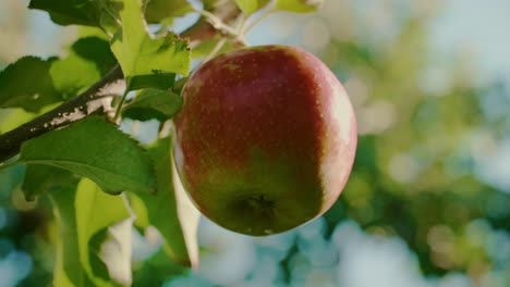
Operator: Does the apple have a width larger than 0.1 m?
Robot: no
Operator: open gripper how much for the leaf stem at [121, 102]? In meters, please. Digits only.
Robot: 0.002
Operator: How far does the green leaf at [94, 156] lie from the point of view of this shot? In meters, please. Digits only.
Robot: 0.420
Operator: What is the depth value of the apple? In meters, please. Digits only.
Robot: 0.456
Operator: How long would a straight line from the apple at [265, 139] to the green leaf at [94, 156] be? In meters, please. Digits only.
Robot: 0.074
